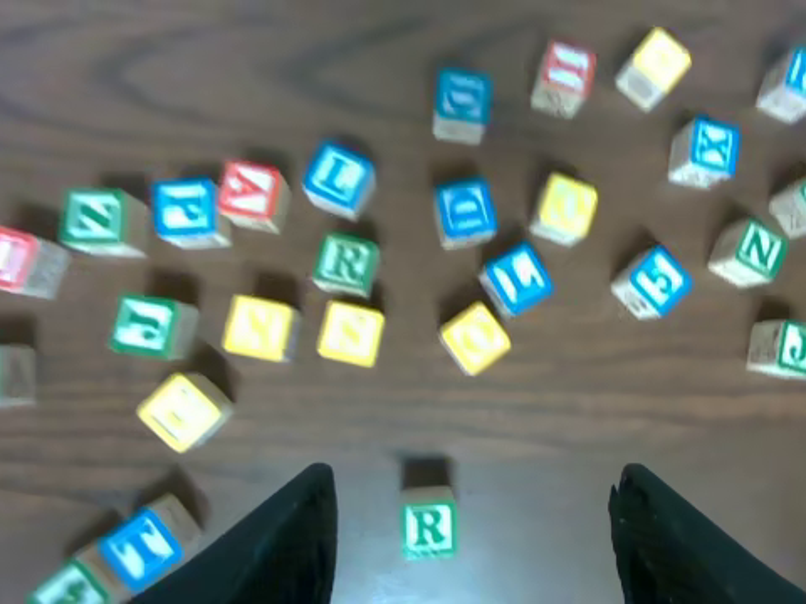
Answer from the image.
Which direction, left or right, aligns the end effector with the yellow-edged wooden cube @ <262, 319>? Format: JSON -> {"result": "left"}
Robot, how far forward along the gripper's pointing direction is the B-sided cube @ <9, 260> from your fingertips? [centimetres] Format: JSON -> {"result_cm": 18.8}
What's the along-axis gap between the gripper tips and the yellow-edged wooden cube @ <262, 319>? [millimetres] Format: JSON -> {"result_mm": 188}
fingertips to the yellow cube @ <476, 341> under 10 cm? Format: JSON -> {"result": false}
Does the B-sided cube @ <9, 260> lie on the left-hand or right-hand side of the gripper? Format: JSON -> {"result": "left"}
